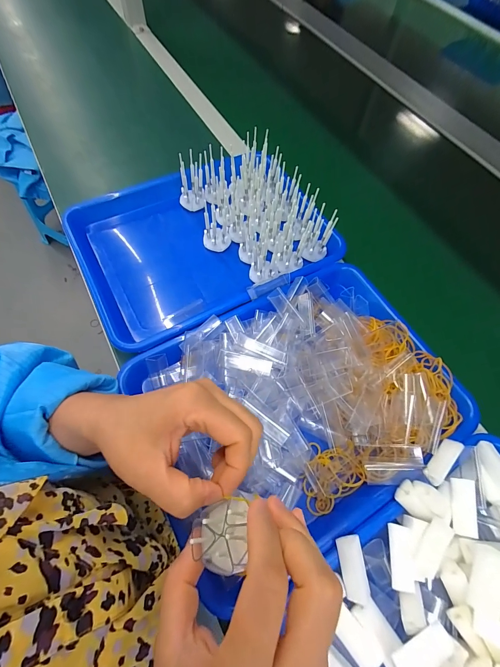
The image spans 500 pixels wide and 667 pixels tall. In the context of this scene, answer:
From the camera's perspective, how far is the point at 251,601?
0.126m

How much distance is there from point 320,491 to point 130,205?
1.505ft

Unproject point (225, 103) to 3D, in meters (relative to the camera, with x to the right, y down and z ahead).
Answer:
(-0.082, -0.768, 0.989)

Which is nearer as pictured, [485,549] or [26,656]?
[26,656]

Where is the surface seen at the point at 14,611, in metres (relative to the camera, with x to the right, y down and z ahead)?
(-0.125, 0.147, 0.157)

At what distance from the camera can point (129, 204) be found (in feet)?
1.467

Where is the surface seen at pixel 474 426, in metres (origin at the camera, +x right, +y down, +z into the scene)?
(0.240, 0.099, 0.316)

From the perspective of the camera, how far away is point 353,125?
1.246 metres

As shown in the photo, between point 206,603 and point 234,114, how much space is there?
124.0 centimetres

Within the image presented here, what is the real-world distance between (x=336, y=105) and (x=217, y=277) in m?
1.111

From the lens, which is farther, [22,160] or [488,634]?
[22,160]

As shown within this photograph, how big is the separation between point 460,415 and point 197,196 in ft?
1.464

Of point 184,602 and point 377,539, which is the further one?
point 377,539

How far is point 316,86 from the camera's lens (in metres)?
1.008

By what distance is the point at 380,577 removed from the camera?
0.263m

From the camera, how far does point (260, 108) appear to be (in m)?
1.006

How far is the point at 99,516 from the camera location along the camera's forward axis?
20.2 centimetres

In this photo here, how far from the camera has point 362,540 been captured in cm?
26.1

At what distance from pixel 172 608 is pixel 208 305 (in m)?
0.274

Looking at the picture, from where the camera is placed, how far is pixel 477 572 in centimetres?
23.6

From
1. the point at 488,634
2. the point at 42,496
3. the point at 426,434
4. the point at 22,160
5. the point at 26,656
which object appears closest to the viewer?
the point at 26,656

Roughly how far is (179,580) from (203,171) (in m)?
0.468

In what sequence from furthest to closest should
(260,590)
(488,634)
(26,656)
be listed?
(488,634) > (26,656) > (260,590)
